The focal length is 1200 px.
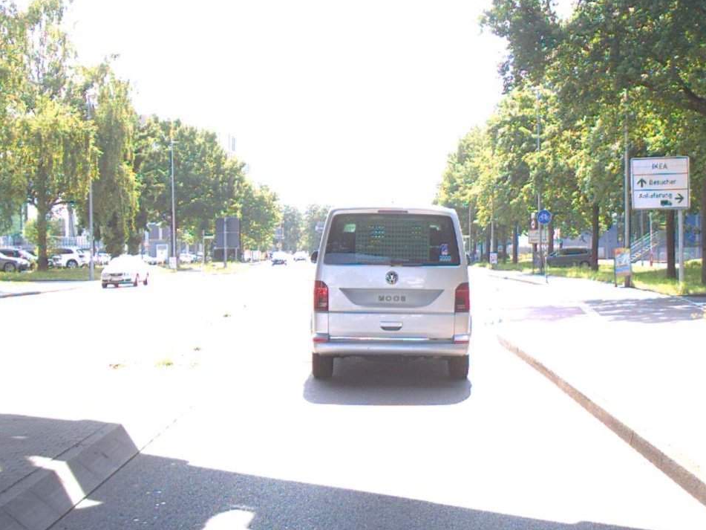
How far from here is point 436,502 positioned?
24.0 feet

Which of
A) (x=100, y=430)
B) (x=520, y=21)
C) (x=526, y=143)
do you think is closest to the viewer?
(x=100, y=430)

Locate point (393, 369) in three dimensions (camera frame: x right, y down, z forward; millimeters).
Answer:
(435, 1067, 12801)

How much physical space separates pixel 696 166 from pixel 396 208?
29.8 meters

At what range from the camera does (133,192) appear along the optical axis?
80773 millimetres

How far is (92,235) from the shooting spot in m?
79.1

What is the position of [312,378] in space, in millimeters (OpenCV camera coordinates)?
(-436, 1195, 13332)

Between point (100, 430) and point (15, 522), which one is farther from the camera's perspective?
point (100, 430)

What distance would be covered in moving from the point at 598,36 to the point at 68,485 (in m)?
27.1

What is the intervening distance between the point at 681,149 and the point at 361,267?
29.0 metres

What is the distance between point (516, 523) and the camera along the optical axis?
6.75 meters

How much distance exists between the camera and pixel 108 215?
76.8 m

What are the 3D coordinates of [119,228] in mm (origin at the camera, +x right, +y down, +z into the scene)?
(-14064, -2090, 73283)

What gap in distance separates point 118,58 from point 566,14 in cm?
4084

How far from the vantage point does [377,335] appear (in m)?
12.7

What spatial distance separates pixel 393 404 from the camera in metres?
12.1

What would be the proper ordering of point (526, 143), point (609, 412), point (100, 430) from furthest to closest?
1. point (526, 143)
2. point (609, 412)
3. point (100, 430)

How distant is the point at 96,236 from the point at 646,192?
2041 inches

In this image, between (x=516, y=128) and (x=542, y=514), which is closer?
(x=542, y=514)

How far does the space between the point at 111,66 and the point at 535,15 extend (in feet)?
129

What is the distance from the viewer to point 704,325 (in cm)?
2047

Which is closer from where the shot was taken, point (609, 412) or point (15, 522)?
point (15, 522)

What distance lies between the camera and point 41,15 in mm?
51641
